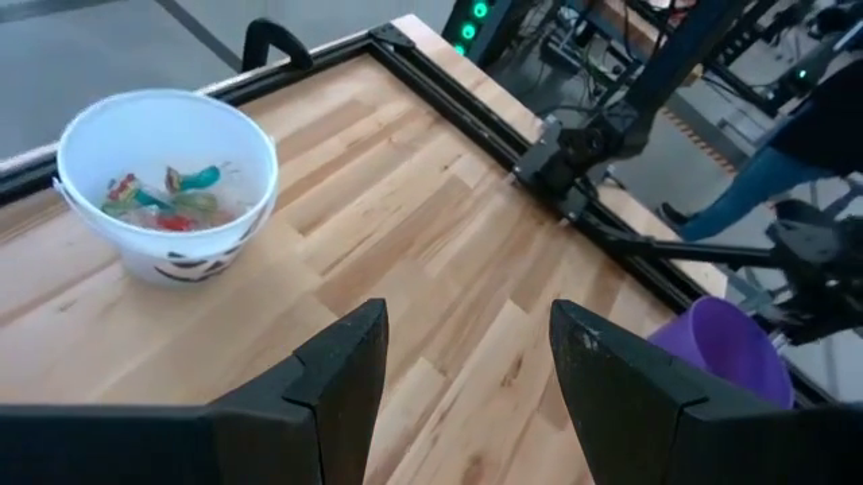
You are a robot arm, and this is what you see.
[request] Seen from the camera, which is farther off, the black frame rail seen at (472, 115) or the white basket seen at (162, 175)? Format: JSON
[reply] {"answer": "black frame rail"}
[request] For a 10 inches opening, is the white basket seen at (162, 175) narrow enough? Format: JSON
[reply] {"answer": true}
